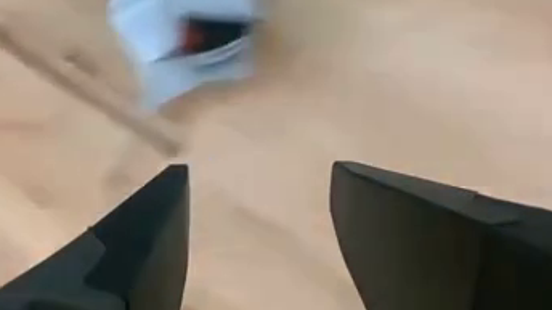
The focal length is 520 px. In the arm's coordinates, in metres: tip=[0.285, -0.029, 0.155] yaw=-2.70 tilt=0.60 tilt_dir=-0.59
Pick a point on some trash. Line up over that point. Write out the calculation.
Trash: at (185, 12)
Where the gripper would land: (338, 176)
Offset right in the picture: about -0.076 m
Offset up in the picture: about 0.086 m
Picture right, in the arm's axes = (cos(yaw), sin(yaw)) = (cos(-2.70), sin(-2.70)) = (-0.904, -0.427)
Picture up, in the arm's axes = (-sin(yaw), cos(yaw)) = (0.427, -0.904)
Move = offset right * picture right + offset up * picture up = -0.076 * (-0.904, -0.427) + 0.086 * (0.427, -0.904) = (0.105, -0.045) m
Goal = tip + move = (0.285, -0.029) + (0.105, -0.045) = (0.390, -0.074) m
Distance to move = sqrt(0.105^2 + (-0.045)^2) = 0.114 m
Lined up already (within 0.02 m)? 0.114 >= 0.02, so no
